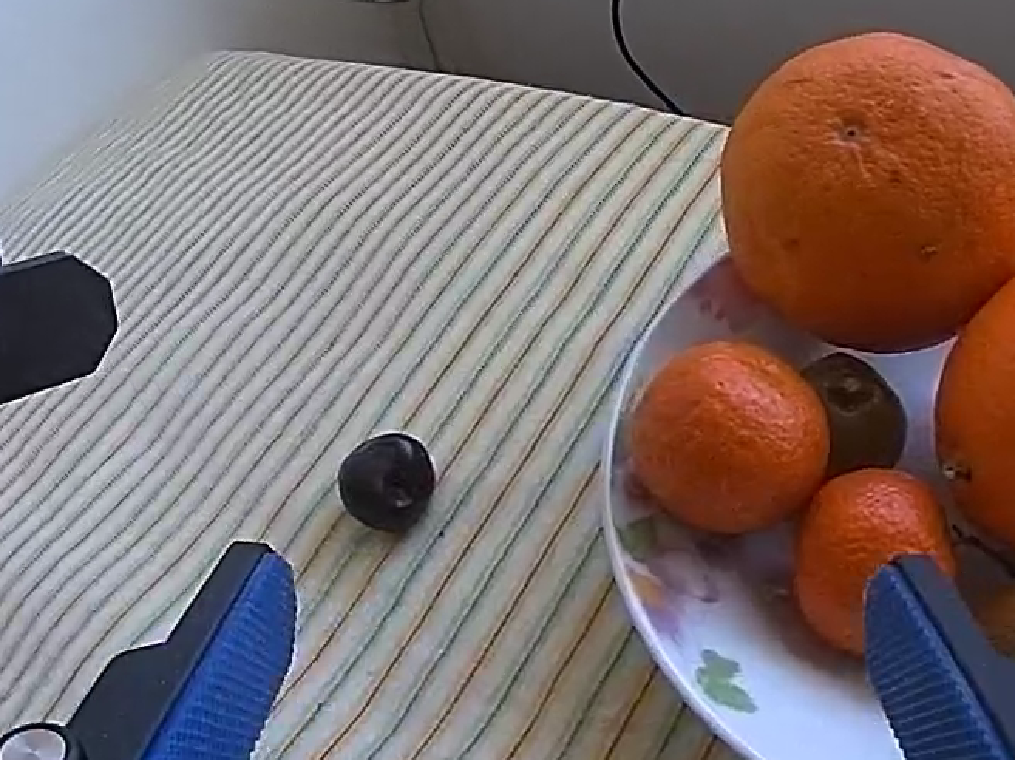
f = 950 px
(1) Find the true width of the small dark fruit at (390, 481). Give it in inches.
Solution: It's about 0.9 inches across.
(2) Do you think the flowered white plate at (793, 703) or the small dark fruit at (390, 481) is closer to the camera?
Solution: the flowered white plate
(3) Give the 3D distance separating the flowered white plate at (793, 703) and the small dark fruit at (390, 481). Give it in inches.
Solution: Roughly 4.4 inches in a straight line.
